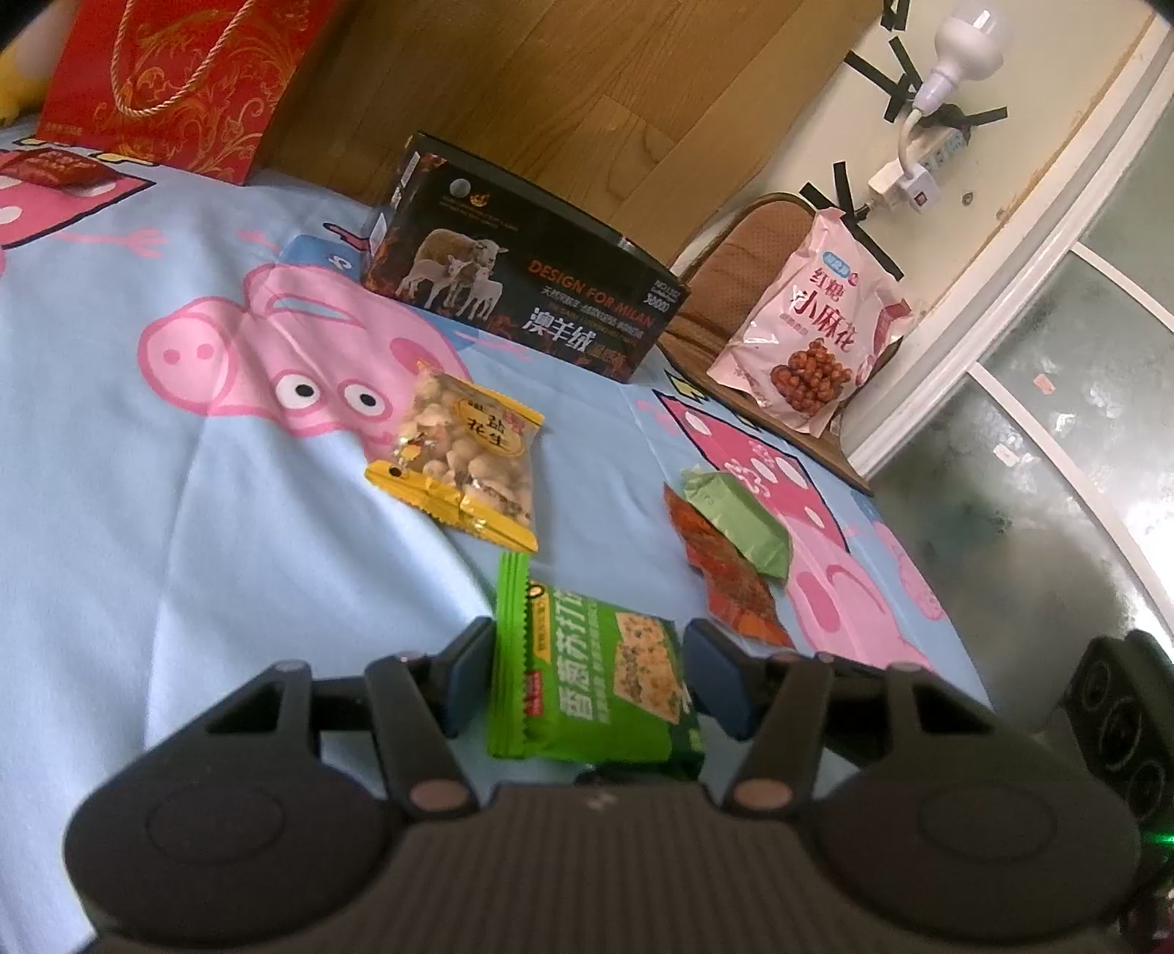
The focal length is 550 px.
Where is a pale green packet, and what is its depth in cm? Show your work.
Pixel: (734, 514)
Edges: (690, 468), (789, 567)
Apparent size = sqrt((789 - 690)^2 + (567 - 468)^2) = 140 px
Actual size ≈ 7.8 cm
Depth = focal length * actual size / apparent size = 550 * 7.8 / 140 = 30.6 cm
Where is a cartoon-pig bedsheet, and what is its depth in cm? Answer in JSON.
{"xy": [184, 514], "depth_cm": 11.9}
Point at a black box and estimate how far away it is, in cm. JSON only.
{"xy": [529, 279], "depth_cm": 30.0}
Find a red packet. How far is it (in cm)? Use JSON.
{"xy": [727, 588], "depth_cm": 24.3}
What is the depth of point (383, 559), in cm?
15.6
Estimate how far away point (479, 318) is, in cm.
30.7
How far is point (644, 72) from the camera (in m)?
0.375
